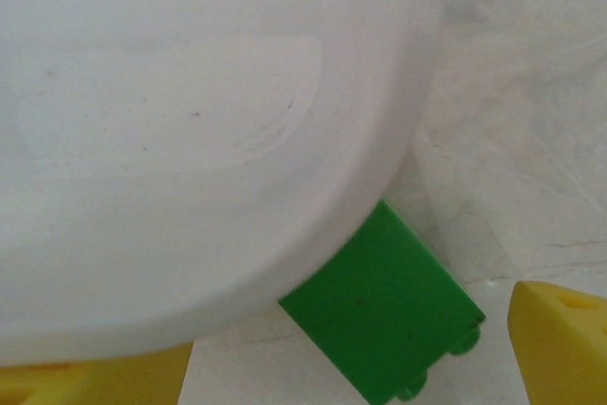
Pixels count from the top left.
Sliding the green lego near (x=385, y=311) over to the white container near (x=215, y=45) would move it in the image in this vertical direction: up.
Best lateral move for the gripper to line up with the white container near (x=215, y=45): left.
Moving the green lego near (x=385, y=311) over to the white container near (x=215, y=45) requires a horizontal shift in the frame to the left.
